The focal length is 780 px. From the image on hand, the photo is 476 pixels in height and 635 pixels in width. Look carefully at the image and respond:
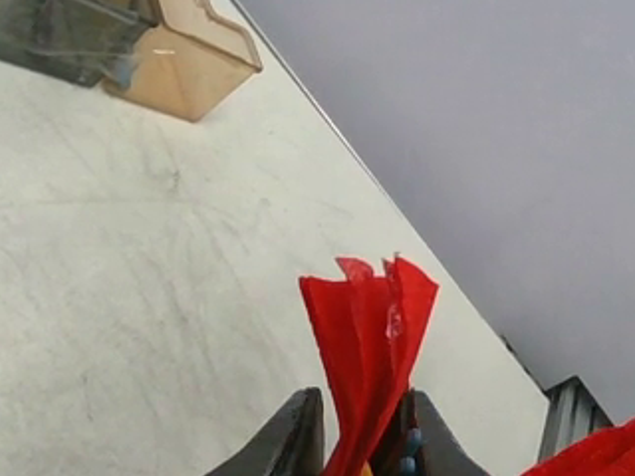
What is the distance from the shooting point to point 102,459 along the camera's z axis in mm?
359

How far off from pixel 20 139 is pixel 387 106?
0.386 m

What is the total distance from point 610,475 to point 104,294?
302 mm

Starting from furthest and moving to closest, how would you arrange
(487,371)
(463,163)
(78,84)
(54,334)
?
(463,163) → (487,371) → (78,84) → (54,334)

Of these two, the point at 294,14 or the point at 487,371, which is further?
the point at 294,14

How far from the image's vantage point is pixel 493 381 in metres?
0.663

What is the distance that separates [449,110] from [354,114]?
0.093 metres

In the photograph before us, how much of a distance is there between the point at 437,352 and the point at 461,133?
0.216 meters

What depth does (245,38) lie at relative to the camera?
53.3 centimetres

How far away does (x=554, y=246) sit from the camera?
72.8 centimetres

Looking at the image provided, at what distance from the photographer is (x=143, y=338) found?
41.5 centimetres

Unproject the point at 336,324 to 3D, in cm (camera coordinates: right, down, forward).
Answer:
(0.3, 1.2, 10.7)

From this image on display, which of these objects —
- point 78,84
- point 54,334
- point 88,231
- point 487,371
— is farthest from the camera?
point 487,371

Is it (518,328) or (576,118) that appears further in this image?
(518,328)

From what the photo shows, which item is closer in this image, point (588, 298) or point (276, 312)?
point (276, 312)

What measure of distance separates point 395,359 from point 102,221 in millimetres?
360

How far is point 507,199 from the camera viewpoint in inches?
28.71

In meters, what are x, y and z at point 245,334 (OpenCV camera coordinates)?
(-0.043, 0.058, 0.472)

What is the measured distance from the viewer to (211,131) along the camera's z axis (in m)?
0.563

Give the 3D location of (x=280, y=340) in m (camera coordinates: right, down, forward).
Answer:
(-0.022, 0.065, 0.492)

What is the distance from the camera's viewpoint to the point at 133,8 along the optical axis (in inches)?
18.54

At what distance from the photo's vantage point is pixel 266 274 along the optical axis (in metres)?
0.519

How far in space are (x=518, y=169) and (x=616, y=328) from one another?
0.607 feet
